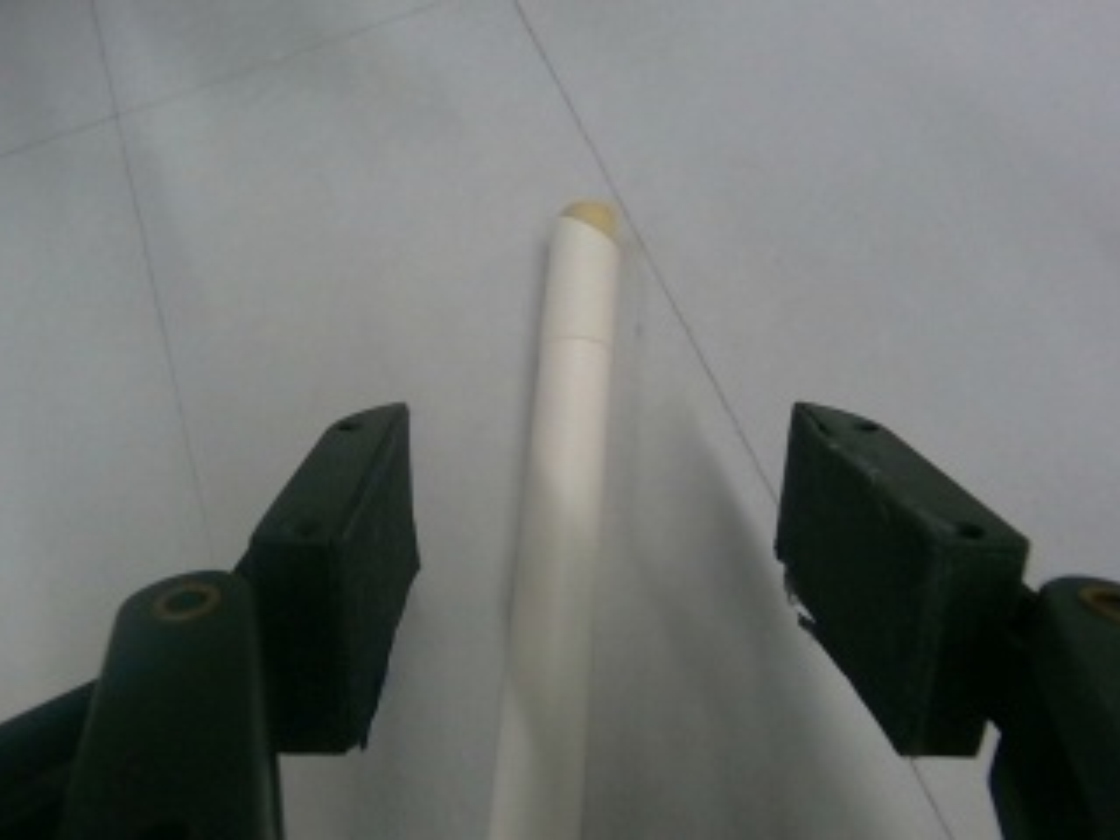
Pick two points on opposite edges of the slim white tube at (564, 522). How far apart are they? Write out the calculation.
Physical span ≈ 1.2 cm
Endpoints: (523, 519), (600, 526)
Span in the image = sqrt((600 - 523)^2 + (526 - 519)^2) = 77 px
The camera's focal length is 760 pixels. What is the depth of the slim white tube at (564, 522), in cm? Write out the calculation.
Distance = focal length * physical span / span in the image = 760 * 1.2 / 77 = 11.8 cm
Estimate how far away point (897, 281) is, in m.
0.138
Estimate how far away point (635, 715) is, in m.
0.116
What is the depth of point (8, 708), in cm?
12.3
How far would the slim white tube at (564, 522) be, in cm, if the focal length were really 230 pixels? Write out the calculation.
Distance = focal length * physical span / span in the image = 230 * 1.2 / 77 = 3.6 cm
